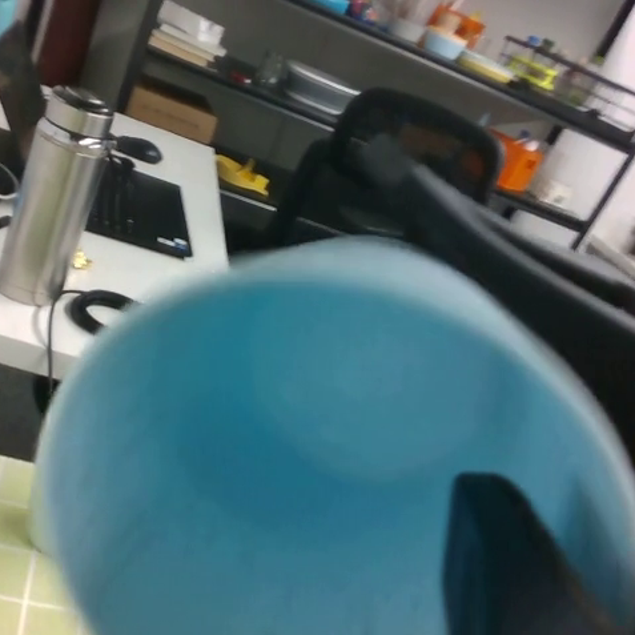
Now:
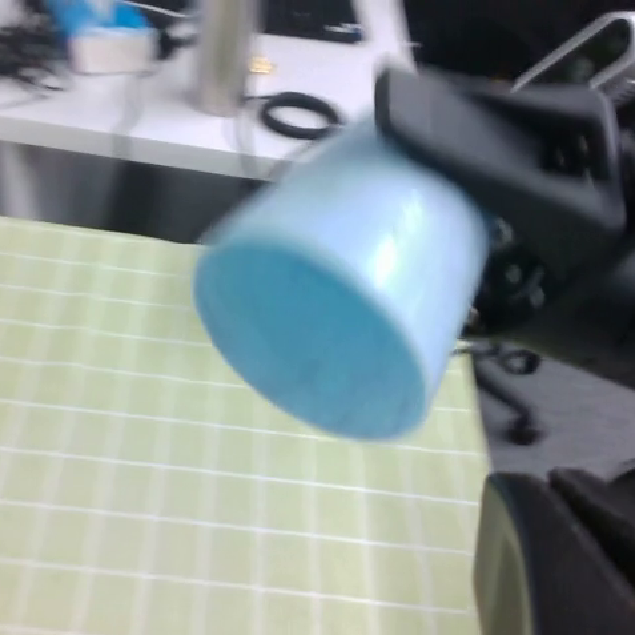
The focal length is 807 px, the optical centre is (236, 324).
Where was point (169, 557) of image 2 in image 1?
out of view
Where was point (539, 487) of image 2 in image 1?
on the gripper
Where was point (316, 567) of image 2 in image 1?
out of view
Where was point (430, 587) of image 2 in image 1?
out of view
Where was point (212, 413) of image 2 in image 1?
out of view
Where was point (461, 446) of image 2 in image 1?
out of view
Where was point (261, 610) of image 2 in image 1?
out of view
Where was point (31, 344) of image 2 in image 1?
out of view
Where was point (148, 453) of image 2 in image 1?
out of view
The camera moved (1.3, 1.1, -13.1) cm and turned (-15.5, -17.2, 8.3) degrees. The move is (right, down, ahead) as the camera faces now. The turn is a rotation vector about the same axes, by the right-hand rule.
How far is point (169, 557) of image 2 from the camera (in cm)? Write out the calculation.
Match in image 1: out of view, so can't triangulate
Depth ≈ 53.6 cm
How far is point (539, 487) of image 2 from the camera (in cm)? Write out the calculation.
Match in image 1: it moves with the camera, so can't triangulate
Depth ≈ 10.6 cm
